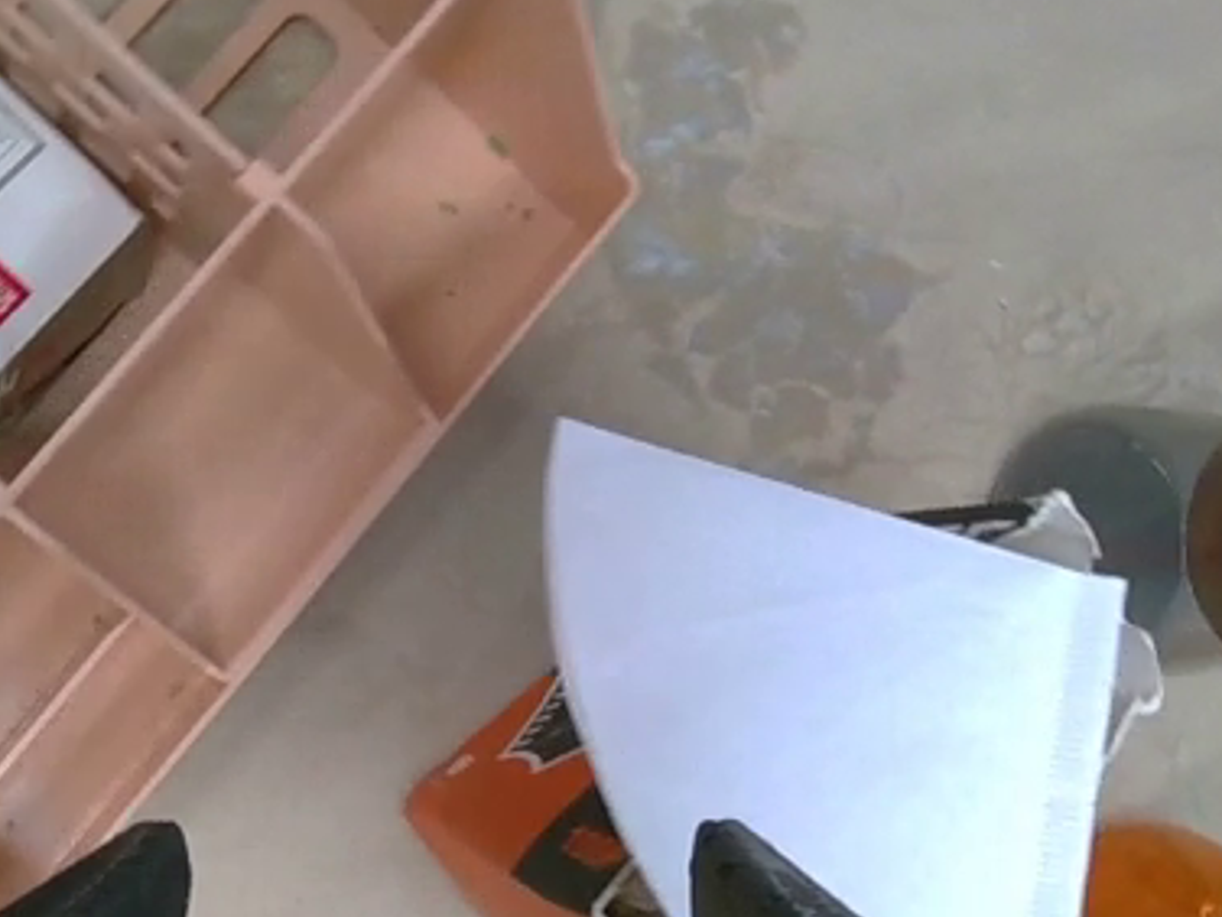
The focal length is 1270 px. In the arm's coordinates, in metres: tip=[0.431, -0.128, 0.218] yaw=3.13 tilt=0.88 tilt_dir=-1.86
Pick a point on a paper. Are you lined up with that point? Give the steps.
Paper: at (869, 687)
Where the gripper would land if it went straight down: (228, 727)
Gap right in the image ≈ 0.099 m
Gap up in the image ≈ 0.016 m
Image right, in the arm's axes = (cos(yaw), sin(yaw)) = (cos(3.13), sin(3.13)) = (-1.000, 0.012)
Image up, in the arm's axes = (-sin(yaw), cos(yaw)) = (-0.012, -1.000)
Move = gap right · image right + gap up · image up = 0.099 · (-1.000, 0.012) + 0.016 · (-0.012, -1.000) = (-0.099, -0.015) m
Target = tip + move = (0.431, -0.128) + (-0.099, -0.015) = (0.332, -0.143) m
Distance to move = √((-0.099)² + (-0.015)²) = 0.100 m
Lined up (within 0.02 m)? 0.100 ≥ 0.02, so no
